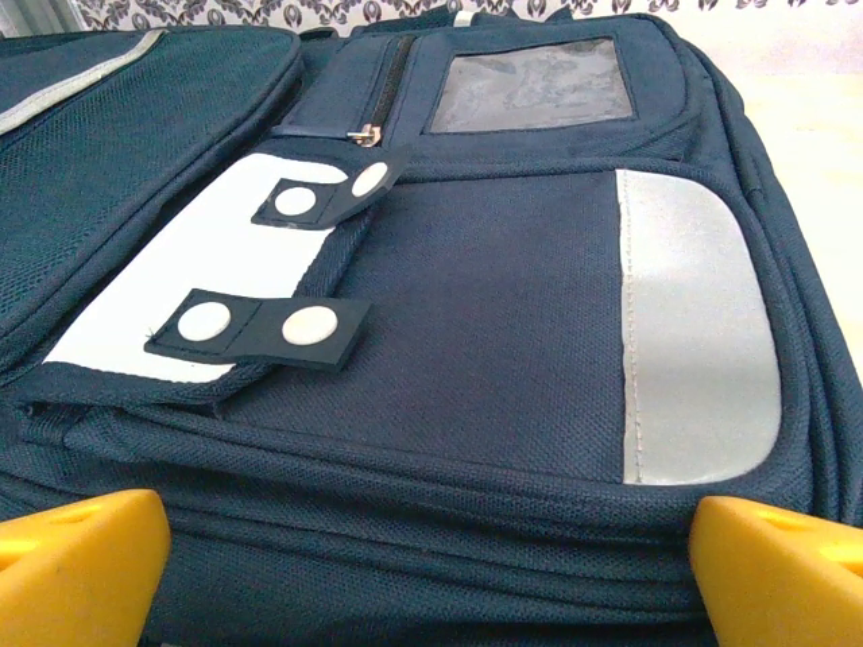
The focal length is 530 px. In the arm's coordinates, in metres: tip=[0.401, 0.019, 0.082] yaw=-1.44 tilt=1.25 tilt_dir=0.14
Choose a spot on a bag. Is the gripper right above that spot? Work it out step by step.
Bag: at (429, 303)
Spot straight below the gripper: (429, 562)
Error right in the picture ≈ 0.000 m
Error up in the picture ≈ 0.062 m
Picture right, in the arm's axes = (cos(yaw), sin(yaw)) = (cos(-1.44), sin(-1.44)) = (0.130, -0.991)
Picture up, in the arm's axes = (-sin(yaw), cos(yaw)) = (0.991, 0.130)
Move = error right × picture right + error up × picture up = 0.000 × (0.130, -0.991) + 0.062 × (0.991, 0.130) = (0.061, 0.008) m
Target = tip + move = (0.401, 0.019) + (0.061, 0.008) = (0.462, 0.027) m
Length of the move = √(0.061² + 0.008²) = 0.062 m
Lined up (within 0.02 m)? 0.062 ≥ 0.02, so no
